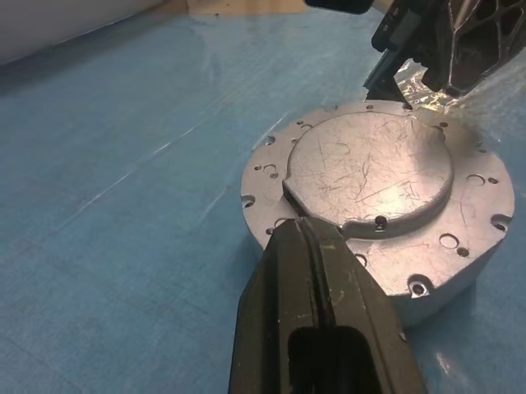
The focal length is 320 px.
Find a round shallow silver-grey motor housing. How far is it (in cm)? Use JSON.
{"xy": [417, 196], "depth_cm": 10.6}
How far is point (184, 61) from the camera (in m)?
0.403
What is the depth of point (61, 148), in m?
0.274
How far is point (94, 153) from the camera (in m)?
0.259
